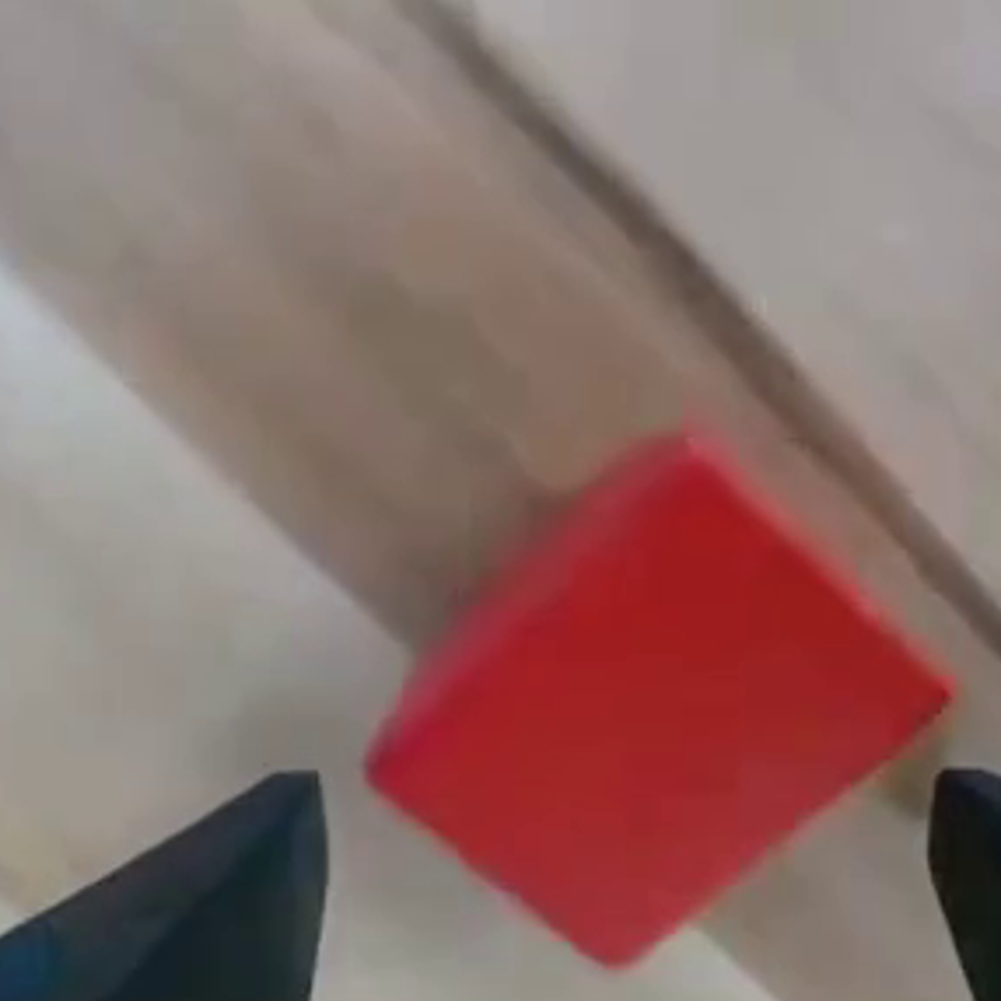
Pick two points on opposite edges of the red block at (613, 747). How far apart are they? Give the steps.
True size ≈ 3.8 cm
Opposite edges: (488, 873), (810, 551)
Apparent size = √((810 - 488)² + (873 - 551)²) = 455 px
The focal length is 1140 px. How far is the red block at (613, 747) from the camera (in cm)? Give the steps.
Depth = focal length · true size / apparent size = 1140 · 3.8 / 455 = 9.5 cm
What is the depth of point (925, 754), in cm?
11.6
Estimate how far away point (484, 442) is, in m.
0.105
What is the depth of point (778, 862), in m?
0.121
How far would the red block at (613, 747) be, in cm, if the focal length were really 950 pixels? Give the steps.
Depth = focal length · true size / apparent size = 950 · 3.8 / 455 = 7.9 cm
